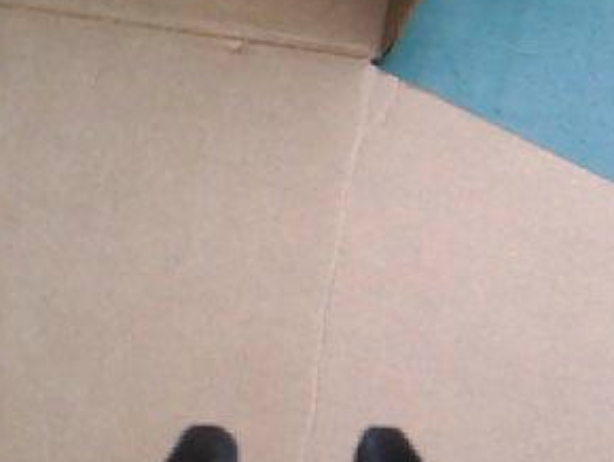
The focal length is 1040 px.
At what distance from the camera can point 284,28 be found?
0.308 meters

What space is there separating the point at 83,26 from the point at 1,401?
0.111 m

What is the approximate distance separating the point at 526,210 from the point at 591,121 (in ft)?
0.107

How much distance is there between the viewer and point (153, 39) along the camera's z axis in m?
0.308

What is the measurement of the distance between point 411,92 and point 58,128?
0.103 meters

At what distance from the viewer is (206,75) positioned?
306mm

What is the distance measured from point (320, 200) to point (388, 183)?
0.020m

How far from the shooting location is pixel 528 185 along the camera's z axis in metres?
0.299

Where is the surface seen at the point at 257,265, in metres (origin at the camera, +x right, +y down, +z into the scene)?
(-0.014, 0.010, 0.295)

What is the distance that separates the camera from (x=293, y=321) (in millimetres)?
292

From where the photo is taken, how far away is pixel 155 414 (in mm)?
288

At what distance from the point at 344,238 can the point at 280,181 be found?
0.97 inches

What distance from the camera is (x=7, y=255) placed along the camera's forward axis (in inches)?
11.65

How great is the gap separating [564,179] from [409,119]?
1.84 inches

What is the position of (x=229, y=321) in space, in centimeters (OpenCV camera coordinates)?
(-2.2, 2.5, 29.2)

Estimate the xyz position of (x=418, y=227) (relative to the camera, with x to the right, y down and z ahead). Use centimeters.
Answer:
(3.2, -0.1, 29.7)

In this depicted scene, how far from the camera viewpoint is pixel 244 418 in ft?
0.942

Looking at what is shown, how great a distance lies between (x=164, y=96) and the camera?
305 mm
